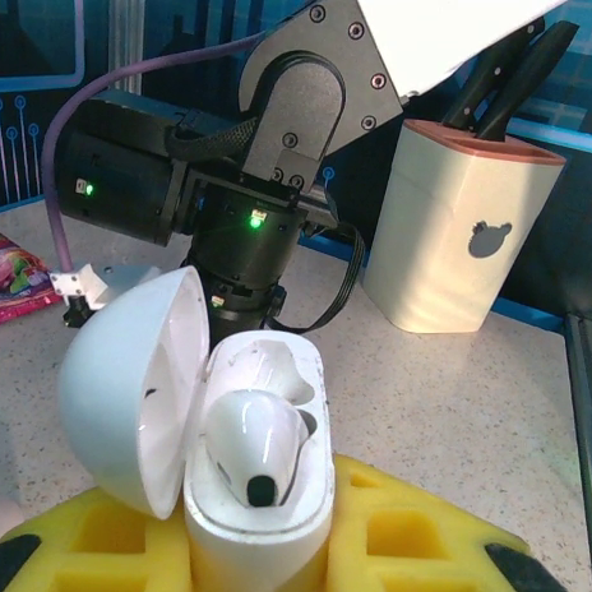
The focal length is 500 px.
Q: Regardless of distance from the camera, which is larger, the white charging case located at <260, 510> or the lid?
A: white charging case
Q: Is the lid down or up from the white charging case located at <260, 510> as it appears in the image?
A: up
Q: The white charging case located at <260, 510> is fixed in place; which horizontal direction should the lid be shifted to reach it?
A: right
